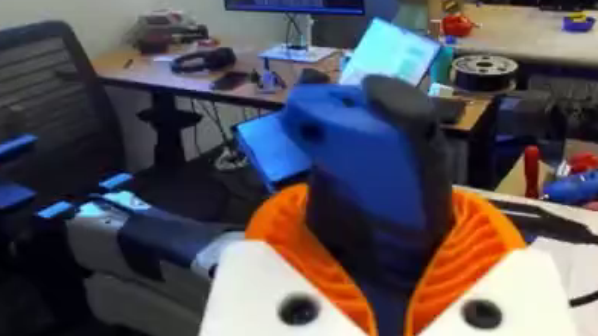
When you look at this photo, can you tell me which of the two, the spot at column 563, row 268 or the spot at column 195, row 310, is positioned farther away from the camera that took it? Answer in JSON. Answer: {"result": "spot at column 563, row 268"}
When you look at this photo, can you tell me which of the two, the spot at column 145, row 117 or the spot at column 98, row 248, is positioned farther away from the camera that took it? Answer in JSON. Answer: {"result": "spot at column 145, row 117"}
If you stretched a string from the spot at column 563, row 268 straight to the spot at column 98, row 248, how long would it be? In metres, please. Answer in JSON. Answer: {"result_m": 0.54}
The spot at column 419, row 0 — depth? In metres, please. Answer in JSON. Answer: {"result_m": 2.24}
